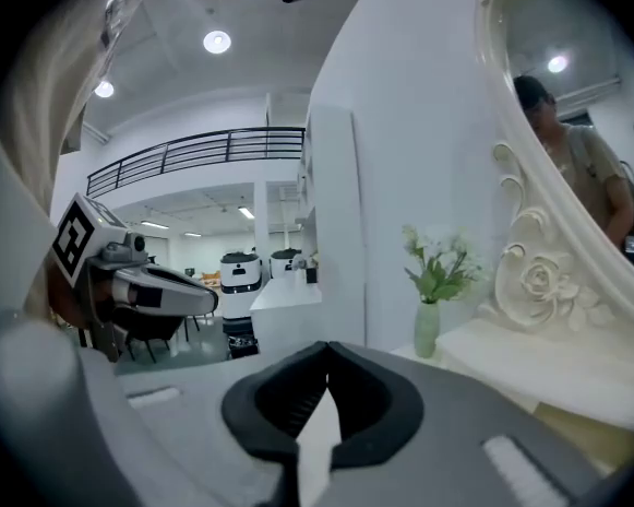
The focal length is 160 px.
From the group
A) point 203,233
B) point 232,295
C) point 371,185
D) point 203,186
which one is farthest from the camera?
point 203,233

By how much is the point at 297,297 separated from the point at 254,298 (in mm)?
1400

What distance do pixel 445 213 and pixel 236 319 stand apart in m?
2.330

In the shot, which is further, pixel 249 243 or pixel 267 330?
pixel 249 243

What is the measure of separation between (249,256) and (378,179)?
195.6cm

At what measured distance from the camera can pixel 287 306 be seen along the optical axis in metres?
0.801

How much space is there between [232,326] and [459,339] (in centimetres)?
224.3

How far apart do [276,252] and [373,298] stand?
180.8 centimetres

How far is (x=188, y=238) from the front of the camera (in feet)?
13.449

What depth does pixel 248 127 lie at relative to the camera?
2778 millimetres

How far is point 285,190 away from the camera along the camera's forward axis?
3291 millimetres

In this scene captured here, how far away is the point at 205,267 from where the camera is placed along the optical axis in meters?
4.194

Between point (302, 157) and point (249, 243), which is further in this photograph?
point (249, 243)

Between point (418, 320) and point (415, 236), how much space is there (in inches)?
7.33

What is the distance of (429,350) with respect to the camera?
276mm

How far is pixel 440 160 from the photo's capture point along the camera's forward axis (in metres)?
0.352

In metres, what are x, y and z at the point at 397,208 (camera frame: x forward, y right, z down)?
(0.566, 0.301, -0.173)

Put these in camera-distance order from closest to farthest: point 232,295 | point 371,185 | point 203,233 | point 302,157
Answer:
point 371,185 < point 302,157 < point 232,295 < point 203,233

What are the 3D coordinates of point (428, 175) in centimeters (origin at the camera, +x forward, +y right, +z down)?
(40.5, 32.6, -23.7)

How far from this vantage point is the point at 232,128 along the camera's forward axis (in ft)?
8.871

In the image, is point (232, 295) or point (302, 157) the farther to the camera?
point (232, 295)

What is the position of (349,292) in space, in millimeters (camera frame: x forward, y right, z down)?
(855, 176, 209)

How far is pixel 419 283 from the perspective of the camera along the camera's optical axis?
30.1 cm
